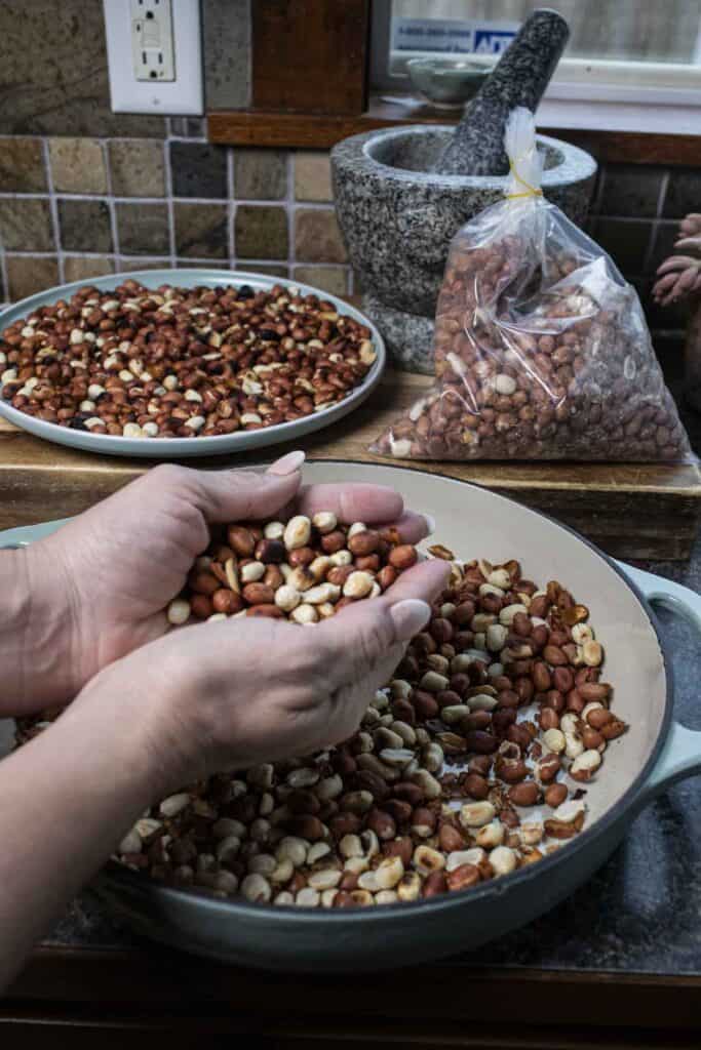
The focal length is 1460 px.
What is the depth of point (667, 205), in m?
1.264
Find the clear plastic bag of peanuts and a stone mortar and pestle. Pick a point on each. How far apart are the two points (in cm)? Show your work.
Clear plastic bag of peanuts: at (538, 341), depth ~ 101.4 cm
Stone mortar and pestle: at (444, 189), depth ~ 106.8 cm
Offset in the image plane ~ 13.3 cm
Depth offset = 106.8 - 101.4 = 5.4 cm
Total distance = sqrt(offset in the image plane**2 + depth offset**2) = sqrt(13.3**2 + 5.4**2) = 14.4 cm
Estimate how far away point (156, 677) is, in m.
0.730
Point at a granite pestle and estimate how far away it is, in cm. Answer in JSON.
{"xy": [504, 96], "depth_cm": 109.6}
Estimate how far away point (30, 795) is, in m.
0.701
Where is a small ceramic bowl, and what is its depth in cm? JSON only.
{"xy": [446, 79], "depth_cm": 125.7}
